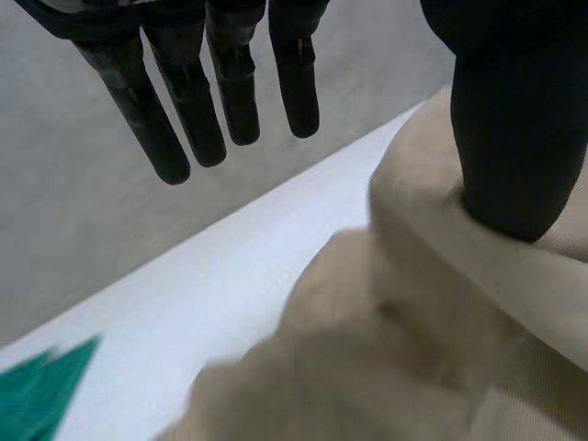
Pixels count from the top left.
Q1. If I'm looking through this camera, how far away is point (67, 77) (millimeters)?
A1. The camera is 547 millimeters from point (67, 77).

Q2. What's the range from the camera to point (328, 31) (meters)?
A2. 0.743 meters, roughly.

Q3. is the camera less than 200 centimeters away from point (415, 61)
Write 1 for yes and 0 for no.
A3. 1

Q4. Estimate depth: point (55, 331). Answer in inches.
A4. The depth is 21.2 inches.

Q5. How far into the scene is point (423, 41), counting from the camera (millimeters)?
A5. Its depth is about 867 millimeters.

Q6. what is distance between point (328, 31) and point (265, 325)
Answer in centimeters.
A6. approx 64.9 centimeters

